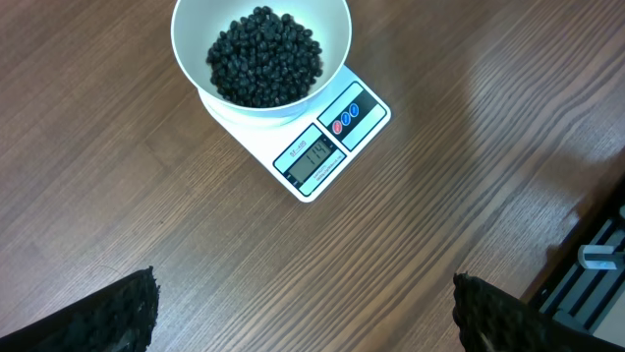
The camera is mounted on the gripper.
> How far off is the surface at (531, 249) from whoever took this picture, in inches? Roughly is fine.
15 inches
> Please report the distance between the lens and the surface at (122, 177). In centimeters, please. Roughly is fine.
37 centimeters
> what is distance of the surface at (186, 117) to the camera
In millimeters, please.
382 millimeters
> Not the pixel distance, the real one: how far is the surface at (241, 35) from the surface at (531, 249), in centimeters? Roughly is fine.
41 centimeters
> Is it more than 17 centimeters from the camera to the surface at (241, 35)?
Yes
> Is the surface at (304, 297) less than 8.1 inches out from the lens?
No
